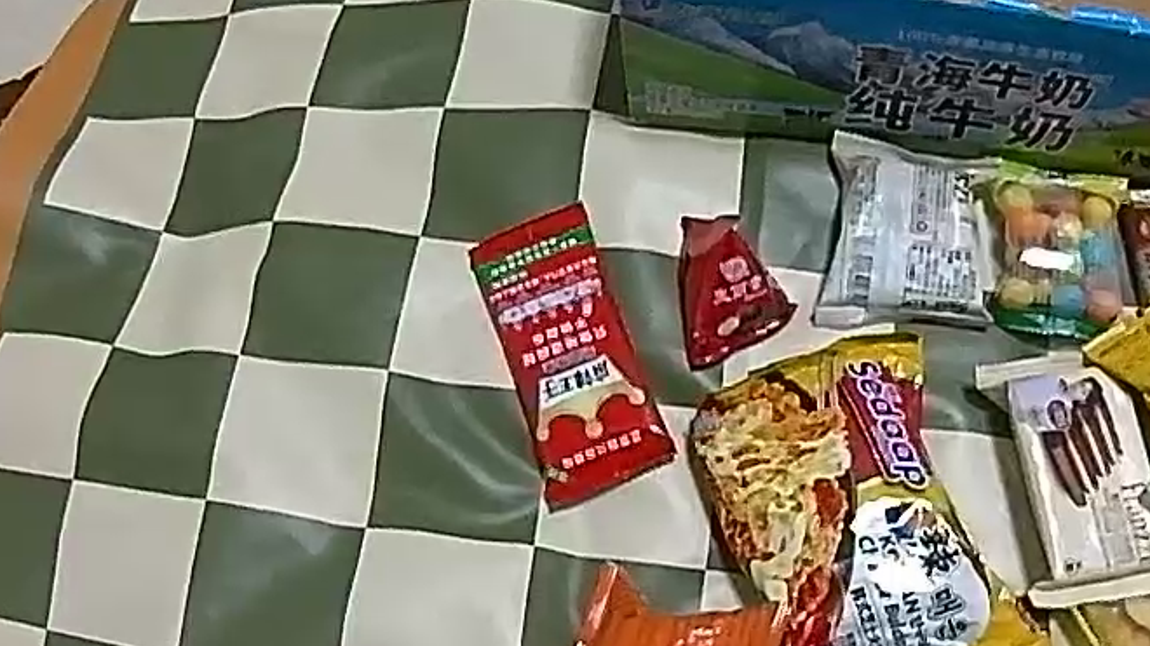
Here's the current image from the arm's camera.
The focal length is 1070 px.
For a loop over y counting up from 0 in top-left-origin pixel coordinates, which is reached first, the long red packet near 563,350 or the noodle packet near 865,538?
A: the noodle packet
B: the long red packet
B
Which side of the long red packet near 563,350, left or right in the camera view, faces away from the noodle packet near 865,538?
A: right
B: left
B
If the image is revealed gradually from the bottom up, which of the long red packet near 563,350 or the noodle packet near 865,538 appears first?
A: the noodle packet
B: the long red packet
A
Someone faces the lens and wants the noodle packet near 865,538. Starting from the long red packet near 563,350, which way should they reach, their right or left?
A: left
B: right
A
